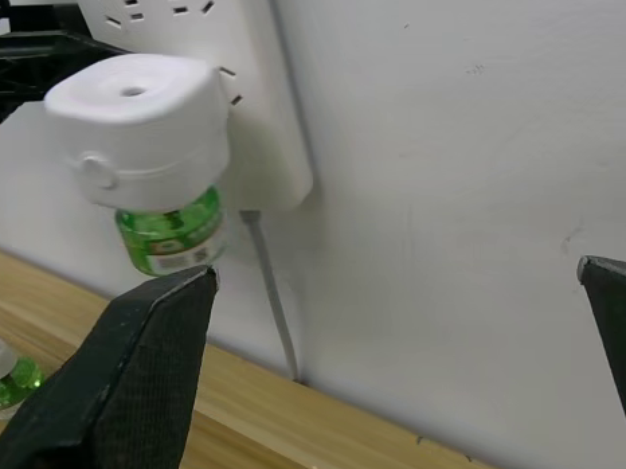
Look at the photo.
- point (233, 398) camera range: 42 centimeters.
- point (328, 133) camera range: 26 centimeters.
- point (618, 116) camera range: 18 centimeters.
- point (6, 329) camera range: 55 centimeters.
- point (78, 386) camera range: 7 centimeters.
- point (613, 65) camera range: 17 centimeters.
